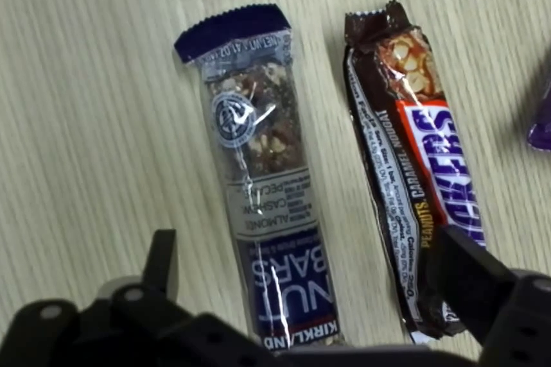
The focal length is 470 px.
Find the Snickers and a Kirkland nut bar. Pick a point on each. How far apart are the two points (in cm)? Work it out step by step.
Snickers: pixel (417, 179), depth ~ 18.3 cm
Kirkland nut bar: pixel (272, 199), depth ~ 17.6 cm
Difference in the image plane ~ 5.8 cm
Depth difference = 18.3 - 17.6 = 0.7 cm
Distance = sqrt(difference in the image plane**2 + depth difference**2) = sqrt(5.8**2 + 0.7**2) = 5.8 cm
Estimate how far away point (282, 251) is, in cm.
17.8
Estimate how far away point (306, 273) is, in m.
0.180
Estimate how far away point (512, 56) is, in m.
0.203
